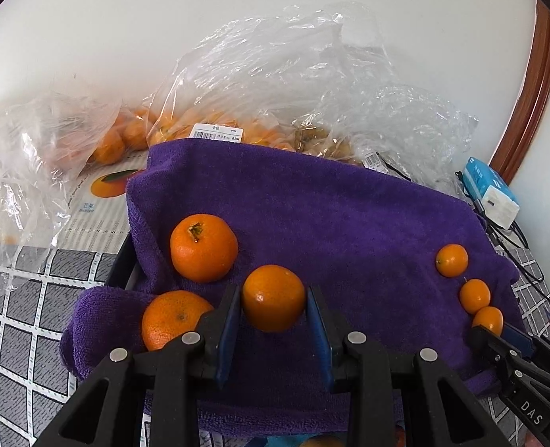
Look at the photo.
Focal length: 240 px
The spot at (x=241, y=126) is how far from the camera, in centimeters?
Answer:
23.7 centimeters
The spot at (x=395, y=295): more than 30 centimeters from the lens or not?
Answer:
No
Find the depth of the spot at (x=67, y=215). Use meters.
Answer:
0.118 meters
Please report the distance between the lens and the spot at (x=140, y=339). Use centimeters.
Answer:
10.0 centimeters
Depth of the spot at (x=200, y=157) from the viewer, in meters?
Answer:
0.200 meters
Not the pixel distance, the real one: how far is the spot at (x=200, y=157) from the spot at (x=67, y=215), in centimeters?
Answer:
12.1 centimeters
